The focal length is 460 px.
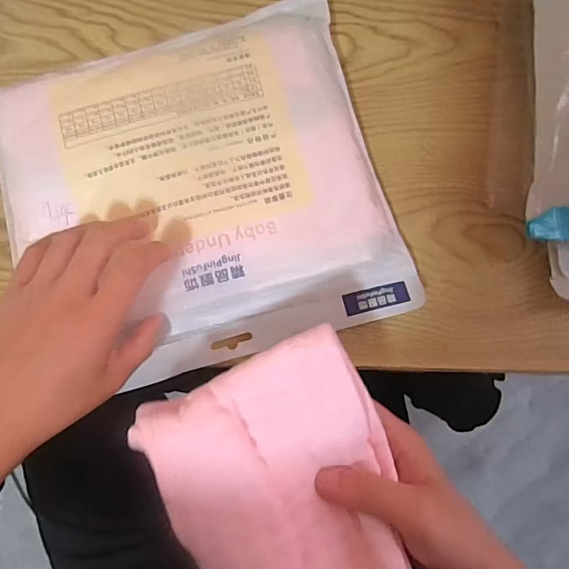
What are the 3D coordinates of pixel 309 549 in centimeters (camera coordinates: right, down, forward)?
(1.4, 14.4, 25.5)

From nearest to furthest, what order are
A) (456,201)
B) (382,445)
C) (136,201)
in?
(382,445), (136,201), (456,201)

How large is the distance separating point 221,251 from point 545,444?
100.1cm

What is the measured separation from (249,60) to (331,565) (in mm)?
346

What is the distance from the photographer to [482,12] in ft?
1.315

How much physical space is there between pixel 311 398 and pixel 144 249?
0.439 ft

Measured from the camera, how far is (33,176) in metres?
0.349

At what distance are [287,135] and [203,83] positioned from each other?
0.076 meters

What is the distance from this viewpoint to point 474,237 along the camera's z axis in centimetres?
37.1

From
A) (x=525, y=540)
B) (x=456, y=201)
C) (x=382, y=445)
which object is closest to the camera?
(x=382, y=445)

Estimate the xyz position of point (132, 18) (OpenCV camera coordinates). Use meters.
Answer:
(-0.137, -0.238, 0.411)

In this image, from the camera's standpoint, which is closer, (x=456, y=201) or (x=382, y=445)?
(x=382, y=445)

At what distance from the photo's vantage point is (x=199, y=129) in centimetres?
34.4

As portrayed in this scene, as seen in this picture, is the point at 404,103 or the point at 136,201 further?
the point at 404,103

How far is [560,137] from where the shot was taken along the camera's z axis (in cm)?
33.5

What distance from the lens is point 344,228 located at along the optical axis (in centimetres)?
34.3

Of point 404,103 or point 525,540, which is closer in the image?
point 404,103

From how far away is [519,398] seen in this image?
3.383 ft

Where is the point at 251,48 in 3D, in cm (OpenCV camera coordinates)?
(-2.6, -18.5, 36.0)

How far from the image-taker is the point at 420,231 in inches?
14.58

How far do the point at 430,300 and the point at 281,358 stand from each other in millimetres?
151

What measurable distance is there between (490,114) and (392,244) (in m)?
0.143

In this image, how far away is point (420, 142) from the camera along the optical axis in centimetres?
38.2
